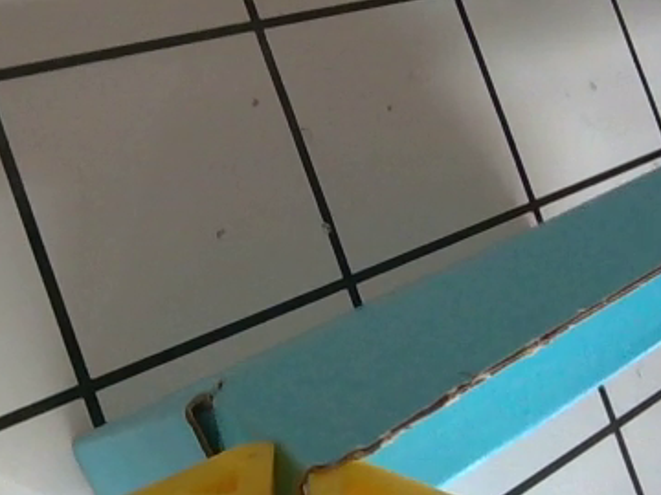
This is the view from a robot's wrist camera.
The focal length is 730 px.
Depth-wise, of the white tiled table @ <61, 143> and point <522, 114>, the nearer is the white tiled table @ <61, 143>.
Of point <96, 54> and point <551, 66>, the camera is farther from point <551, 66>.
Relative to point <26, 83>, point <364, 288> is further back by 2.0 inches.
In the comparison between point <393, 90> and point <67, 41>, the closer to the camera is point <67, 41>.
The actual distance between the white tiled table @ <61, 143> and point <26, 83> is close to 0.9 inches.
